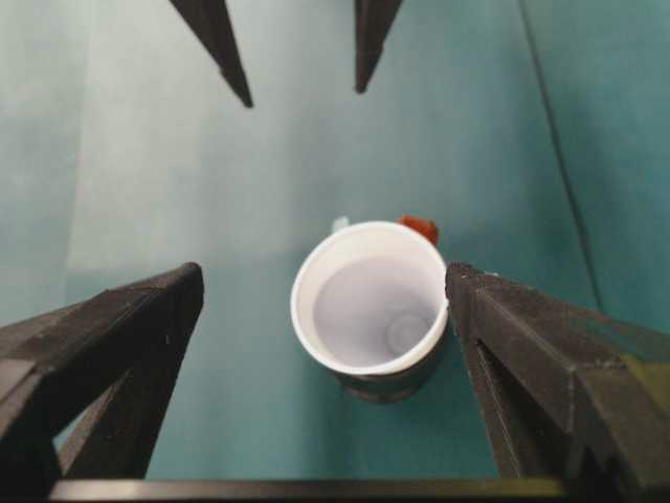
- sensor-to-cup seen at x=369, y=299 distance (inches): 15.0
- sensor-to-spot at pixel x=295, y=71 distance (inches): 19.4
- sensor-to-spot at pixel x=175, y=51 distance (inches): 20.0
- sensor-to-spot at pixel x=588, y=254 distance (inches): 16.5
